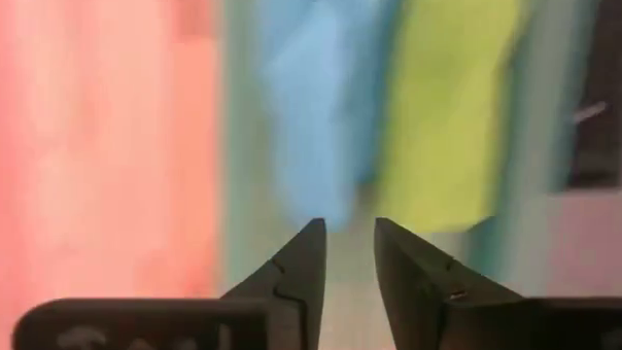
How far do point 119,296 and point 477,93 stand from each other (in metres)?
0.298

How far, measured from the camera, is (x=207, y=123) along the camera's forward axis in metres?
0.249

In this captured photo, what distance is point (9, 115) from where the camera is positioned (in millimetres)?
240

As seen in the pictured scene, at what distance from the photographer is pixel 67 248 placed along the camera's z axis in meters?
0.258

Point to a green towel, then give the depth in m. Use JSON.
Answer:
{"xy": [445, 108], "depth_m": 0.204}

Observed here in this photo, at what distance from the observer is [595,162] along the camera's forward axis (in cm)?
27.1

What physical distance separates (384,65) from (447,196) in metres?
0.092

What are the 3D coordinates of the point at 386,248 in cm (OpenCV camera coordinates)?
(2.0, 2.0, 8.8)

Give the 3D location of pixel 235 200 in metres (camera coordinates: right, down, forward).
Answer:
(-0.058, 0.019, 0.260)

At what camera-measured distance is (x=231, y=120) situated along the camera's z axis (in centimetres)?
25.0

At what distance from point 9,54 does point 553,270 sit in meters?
0.456

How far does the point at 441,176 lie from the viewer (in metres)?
0.211

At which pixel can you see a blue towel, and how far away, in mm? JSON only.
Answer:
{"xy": [306, 100], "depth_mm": 199}

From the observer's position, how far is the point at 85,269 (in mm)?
261

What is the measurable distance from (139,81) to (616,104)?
0.373m

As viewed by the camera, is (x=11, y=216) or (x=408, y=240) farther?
(x=11, y=216)

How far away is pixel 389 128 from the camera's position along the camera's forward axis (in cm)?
21.3

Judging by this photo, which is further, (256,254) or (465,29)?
(256,254)
